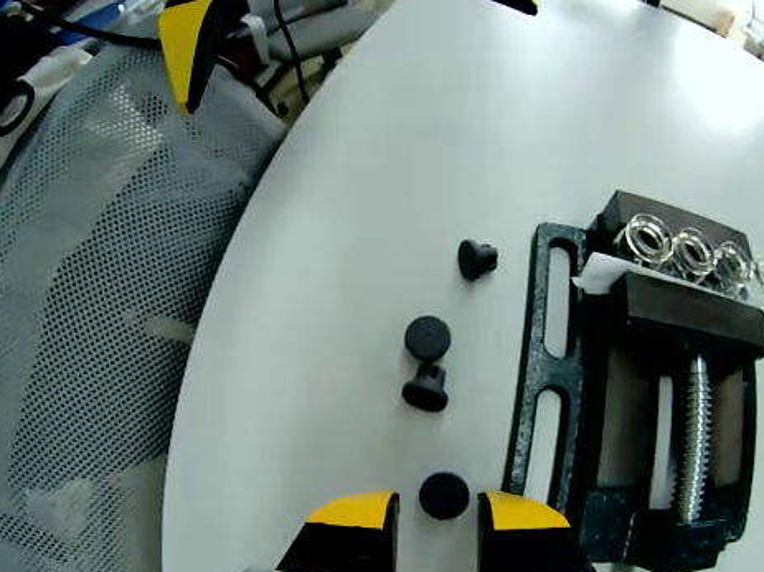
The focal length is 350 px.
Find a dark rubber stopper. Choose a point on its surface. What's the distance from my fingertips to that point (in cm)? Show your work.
Where the fingertips would meet: at (441, 485), depth ≈ 12.5 cm
Dark rubber stopper: at (428, 337), depth ≈ 14.0 cm
Ahead = object depth - fingertip depth = 14.0 - 12.5 = 1.5 cm
Right of the fingertips ≈ -0.5 cm
Down from the fingertips ≈ -5.7 cm
Straight-line distance = sqrt(ahead^2 + right^2 + down^2) = sqrt(1.5^2 + (-0.5)^2 + (-5.7)^2) = 5.9 cm
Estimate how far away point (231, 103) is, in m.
0.183
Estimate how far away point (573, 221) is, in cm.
17.2
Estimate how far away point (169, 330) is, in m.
0.187
